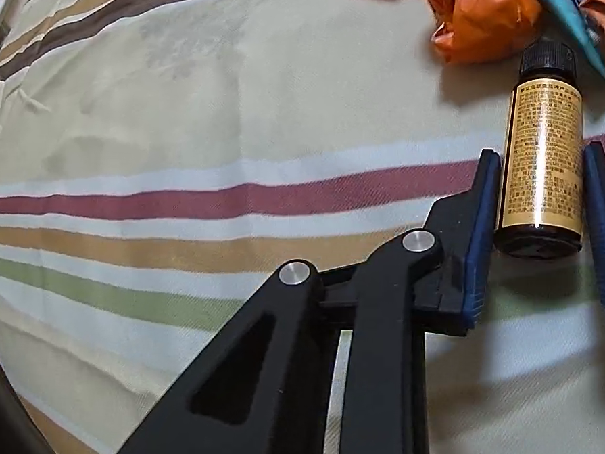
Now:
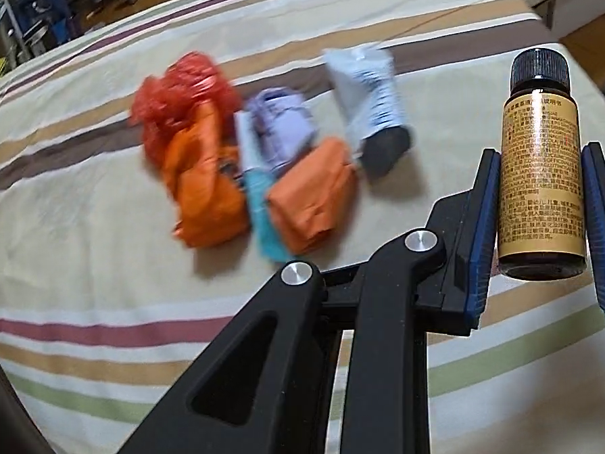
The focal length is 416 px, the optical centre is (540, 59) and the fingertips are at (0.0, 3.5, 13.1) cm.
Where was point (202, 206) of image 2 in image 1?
[496, 5]
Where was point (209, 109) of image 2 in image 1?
out of view
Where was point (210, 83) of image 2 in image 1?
out of view
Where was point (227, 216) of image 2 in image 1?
[525, 22]
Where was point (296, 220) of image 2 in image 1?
out of view
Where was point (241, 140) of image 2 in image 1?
out of view
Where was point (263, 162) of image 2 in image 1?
out of view
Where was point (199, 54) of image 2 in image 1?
out of view
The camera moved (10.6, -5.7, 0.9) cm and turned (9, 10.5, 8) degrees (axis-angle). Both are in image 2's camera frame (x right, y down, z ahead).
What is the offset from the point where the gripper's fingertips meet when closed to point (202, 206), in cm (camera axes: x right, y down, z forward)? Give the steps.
In image 1: (496, 5)
Lens distortion: too large to triangulate
Estimated depth ≈ 12.6 cm
Right of the camera ≈ -14.6 cm
Down from the camera ≈ 6.3 cm
Offset = (right, down, depth) - fingertips = (-14.6, 6.3, 12.6) - (0.0, 3.5, 13.1) = (-14.6, 2.8, -0.5) cm
Between the fingers? no
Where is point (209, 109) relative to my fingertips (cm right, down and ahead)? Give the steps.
In image 1: out of view, so can't triangulate
Estimated depth ≈ 15.7 cm
Right of the camera ≈ -16.5 cm
Down from the camera ≈ 2.5 cm
Offset = (right, down, depth) - fingertips = (-16.5, 2.5, 15.7) - (0.0, 3.5, 13.1) = (-16.5, -1.0, 2.6) cm
Between the fingers? no
